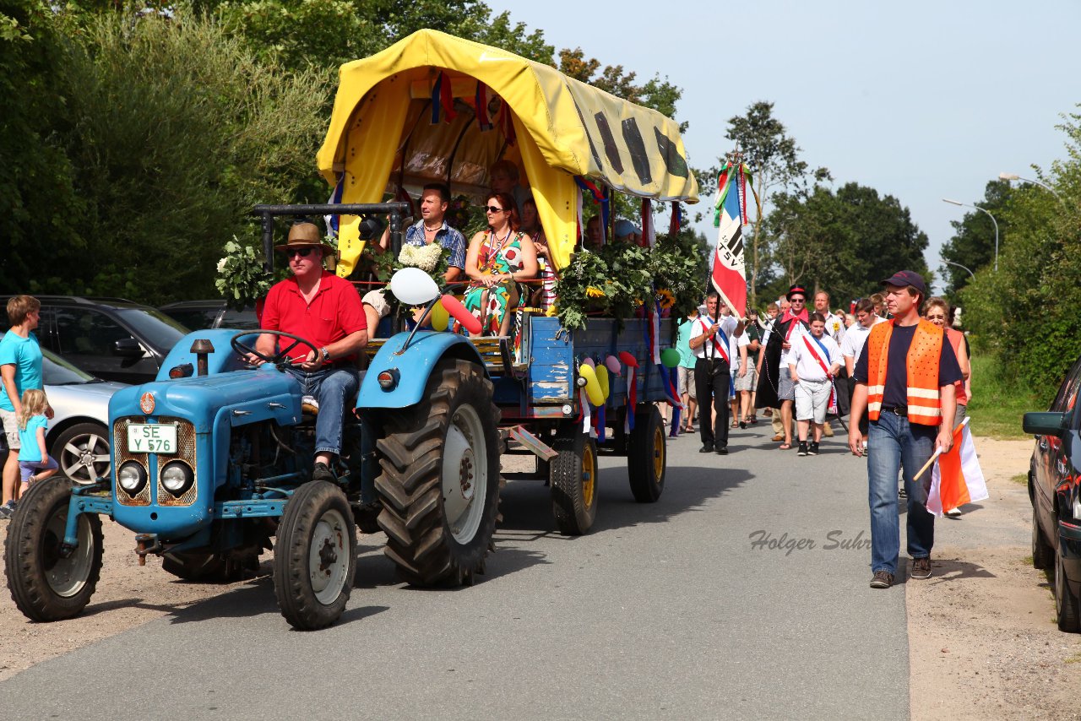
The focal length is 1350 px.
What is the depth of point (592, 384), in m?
10.039
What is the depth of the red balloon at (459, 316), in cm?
945.3
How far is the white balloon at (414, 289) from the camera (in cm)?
789.1
